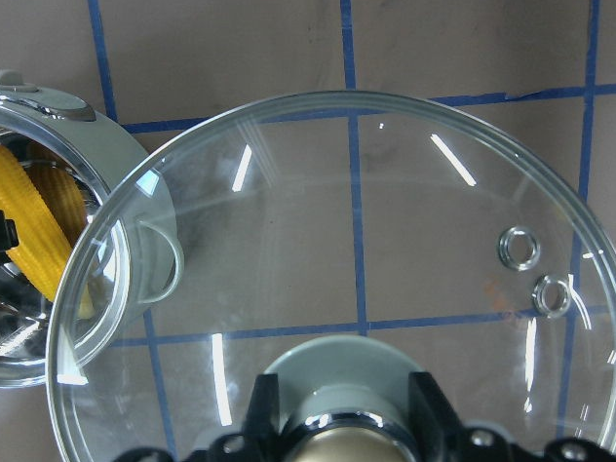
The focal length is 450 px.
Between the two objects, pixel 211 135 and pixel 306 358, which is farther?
pixel 211 135

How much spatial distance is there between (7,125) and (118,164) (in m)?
0.081

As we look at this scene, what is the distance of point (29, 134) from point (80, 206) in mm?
114

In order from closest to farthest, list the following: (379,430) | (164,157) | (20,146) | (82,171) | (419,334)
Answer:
(379,430) → (164,157) → (82,171) → (20,146) → (419,334)

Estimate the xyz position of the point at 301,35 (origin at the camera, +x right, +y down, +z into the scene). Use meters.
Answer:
(-0.006, -0.189, 0.433)

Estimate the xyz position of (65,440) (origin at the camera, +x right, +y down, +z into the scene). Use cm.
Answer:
(-10.3, 8.9, 19.3)

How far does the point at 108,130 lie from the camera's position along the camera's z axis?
0.392m

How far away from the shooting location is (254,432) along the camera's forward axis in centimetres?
11.7

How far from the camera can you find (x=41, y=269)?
1.330 feet

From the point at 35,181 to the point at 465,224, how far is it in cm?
41.1

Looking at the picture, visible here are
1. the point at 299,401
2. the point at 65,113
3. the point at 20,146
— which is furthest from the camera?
the point at 20,146

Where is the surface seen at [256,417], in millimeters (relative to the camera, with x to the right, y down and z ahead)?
(-14, 52, 125)

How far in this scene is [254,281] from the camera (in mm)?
418

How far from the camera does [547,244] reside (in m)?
0.340

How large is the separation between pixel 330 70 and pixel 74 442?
0.371m

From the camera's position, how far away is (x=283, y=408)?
0.146 meters

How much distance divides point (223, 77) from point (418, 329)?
0.339 metres

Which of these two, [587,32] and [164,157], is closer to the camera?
[164,157]

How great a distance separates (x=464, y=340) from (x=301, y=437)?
34.8 cm

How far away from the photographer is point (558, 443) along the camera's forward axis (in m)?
0.105

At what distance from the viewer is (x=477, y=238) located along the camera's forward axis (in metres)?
0.417

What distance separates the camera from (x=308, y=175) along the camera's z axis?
16.26 inches

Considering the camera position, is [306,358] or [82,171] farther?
[82,171]
